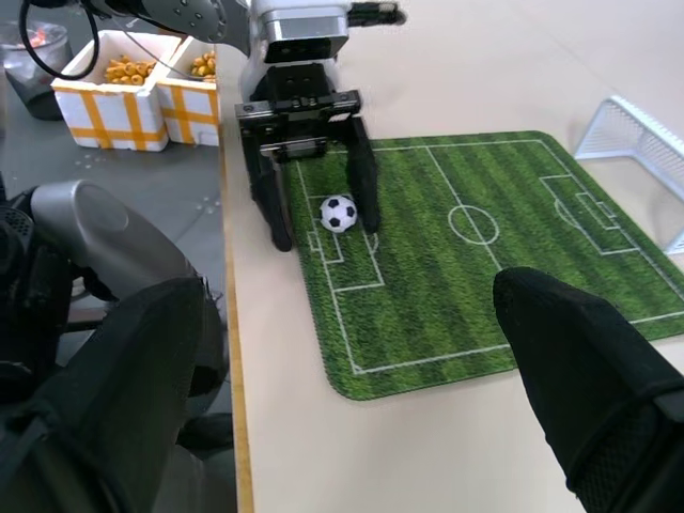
Question: Give the depth of the soccer ball relative to the camera.
1. 62.3 cm
2. 16.8 cm
3. 40.2 cm
4. 26.0 cm
Answer: 4

Question: Camera-to-white-and-yellow box seen at (105, 114) range?
1. 149.5 cm
2. 82.4 cm
Answer: 1

Question: will need to grip the soccer ball, how wide is it
Answer: 2.2 cm

Question: Quick check: how far is the white-and-yellow box seen at (105, 114) from the soccer ball seen at (338, 208)?
1. 155.6 cm
2. 242.5 cm
3. 377.9 cm
4. 99.9 cm
Answer: 1

